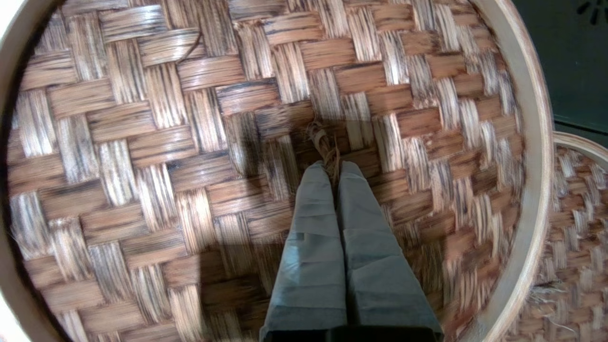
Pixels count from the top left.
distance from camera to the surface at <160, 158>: 14.9 centimetres
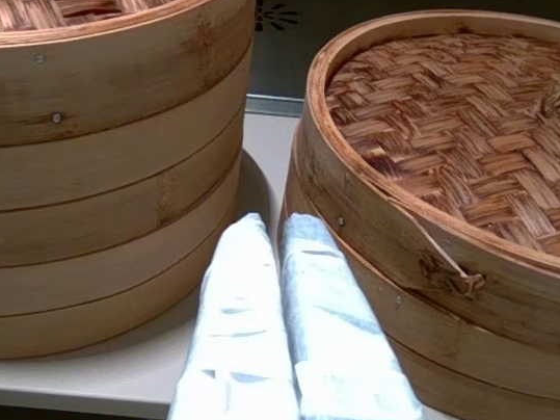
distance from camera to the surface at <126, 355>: 33.8 centimetres
